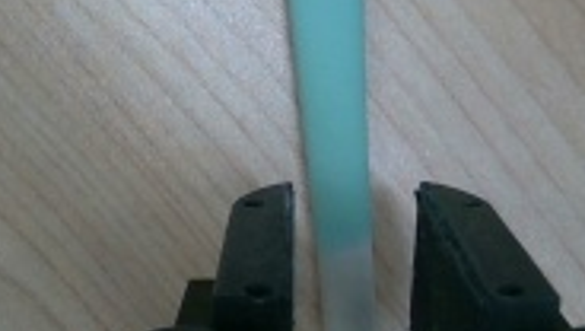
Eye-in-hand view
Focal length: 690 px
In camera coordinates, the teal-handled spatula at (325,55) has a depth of 5 in.
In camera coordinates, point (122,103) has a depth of 5 in.
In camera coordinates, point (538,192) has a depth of 5 in.
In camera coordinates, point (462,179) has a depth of 5 in.
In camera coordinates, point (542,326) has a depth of 3 in.
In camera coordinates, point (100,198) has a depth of 5 in.
